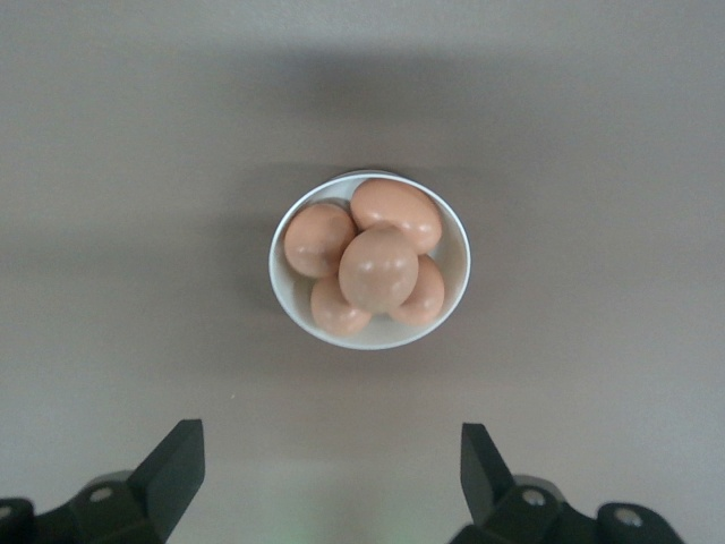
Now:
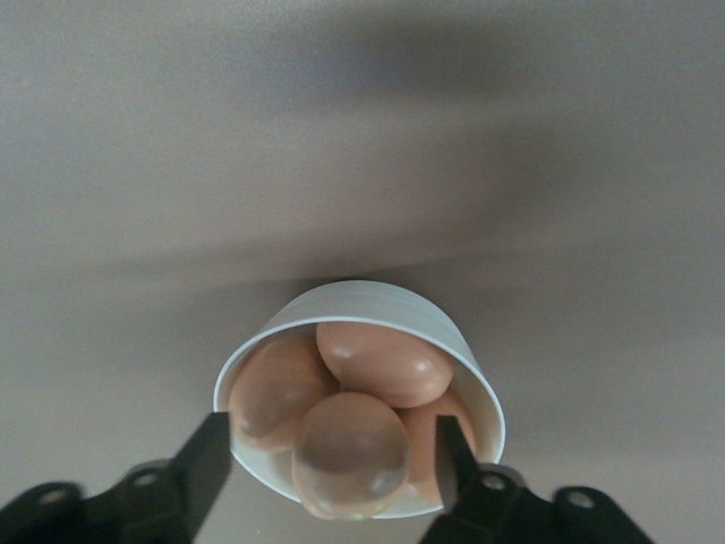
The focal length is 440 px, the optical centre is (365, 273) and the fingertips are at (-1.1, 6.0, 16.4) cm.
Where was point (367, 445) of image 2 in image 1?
[399, 265]
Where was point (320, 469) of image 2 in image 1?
[362, 281]
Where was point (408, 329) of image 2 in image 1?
[425, 191]
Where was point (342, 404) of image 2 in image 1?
[377, 234]
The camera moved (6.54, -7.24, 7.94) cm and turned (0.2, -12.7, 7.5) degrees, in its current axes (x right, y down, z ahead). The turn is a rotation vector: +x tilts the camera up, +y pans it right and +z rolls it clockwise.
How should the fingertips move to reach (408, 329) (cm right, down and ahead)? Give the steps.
In image 1: (425, 191)
Lens distortion: small
Without the rotation = (425, 191) rotated by (-0.2, 12.7, -7.5) degrees = (517, 174)
Shift in y = 174 - 329 = -155 px
Pixels from centre = 174 - 273 = -99 px
Depth = (focal length * move down - pixels from centre * move ahead) / shift = (440 * (-7.24) - (-99) * 7.94) / (-155) = (-3185.6 - (-786.06)) / (-155) = -2399.54 / (-155) = 15.5 cm
Right of the camera = (x - centre x) * depth / focal length = (408 - 365) * 15.5 / 440 = 1.5 cm
Down from the camera = (y - centre y) * depth / focal length = (329 - 273) * 15.5 / 440 = 2.0 cm
Offset = (right, down, depth) - fingertips = (1.5, 2.0, 15.5) - (-1.1, 6.0, 16.4) = (2.6, -4.0, -0.9) cm
Between the fingers? no
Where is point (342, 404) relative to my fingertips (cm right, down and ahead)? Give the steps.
In image 1: (377, 234)
Lens distortion: small
Without the rotation = (377, 234) rotated by (-0.2, 12.7, -7.5) degrees = (471, 227)
Shift in y = 227 - 404 = -177 px
Pixels from centre = 227 - 273 = -46 px
Depth = (focal length * move down - pixels from centre * move ahead) / shift = (440 * (-7.24) - (-46) * 7.94) / (-177) = (-3185.6 - (-365.24)) / (-177) = -2820.36 / (-177) = 15.9 cm
Right of the camera = (x - centre x) * depth / focal length = (342 - 365) * 15.9 / 440 = -0.8 cm
Down from the camera = (y - centre y) * depth / focal length = (404 - 273) * 15.9 / 440 = 4.7 cm
Offset = (right, down, depth) - fingertips = (-0.8, 4.7, 15.9) - (-1.1, 6.0, 16.4) = (0.3, -1.3, -0.5) cm
Between the fingers? maybe
